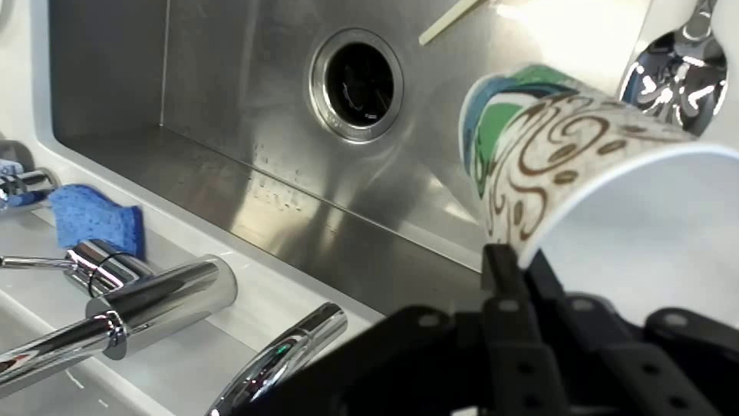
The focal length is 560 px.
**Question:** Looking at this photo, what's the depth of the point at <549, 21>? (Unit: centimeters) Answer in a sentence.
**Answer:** From the viewpoint of this photo, the point at <549, 21> is 49.3 centimeters away.

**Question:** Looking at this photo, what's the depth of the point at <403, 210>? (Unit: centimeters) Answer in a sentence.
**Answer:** From the viewpoint of this photo, the point at <403, 210> is 61.8 centimeters away.

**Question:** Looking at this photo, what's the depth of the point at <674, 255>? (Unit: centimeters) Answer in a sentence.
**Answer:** From the viewpoint of this photo, the point at <674, 255> is 18.6 centimeters away.

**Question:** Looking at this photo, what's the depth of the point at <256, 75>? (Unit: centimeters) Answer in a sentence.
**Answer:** From the viewpoint of this photo, the point at <256, 75> is 68.7 centimeters away.

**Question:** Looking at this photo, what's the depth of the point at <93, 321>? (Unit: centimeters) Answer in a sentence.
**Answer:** From the viewpoint of this photo, the point at <93, 321> is 43.6 centimeters away.

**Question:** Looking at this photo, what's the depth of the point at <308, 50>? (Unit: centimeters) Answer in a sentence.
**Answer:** From the viewpoint of this photo, the point at <308, 50> is 63.9 centimeters away.

